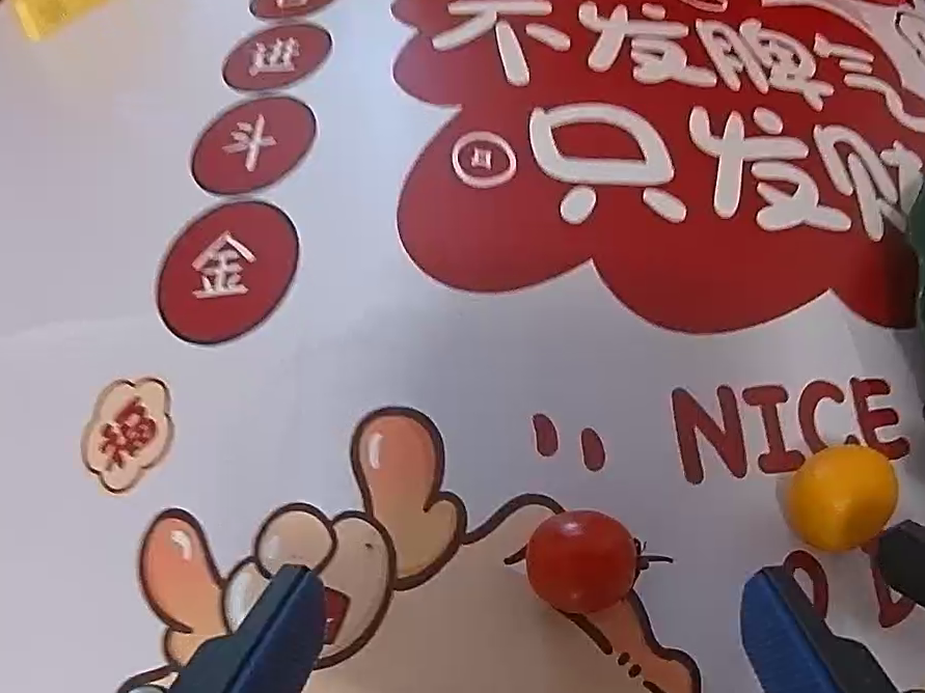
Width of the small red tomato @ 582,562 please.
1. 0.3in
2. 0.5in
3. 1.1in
3
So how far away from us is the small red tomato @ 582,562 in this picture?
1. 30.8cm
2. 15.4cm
2
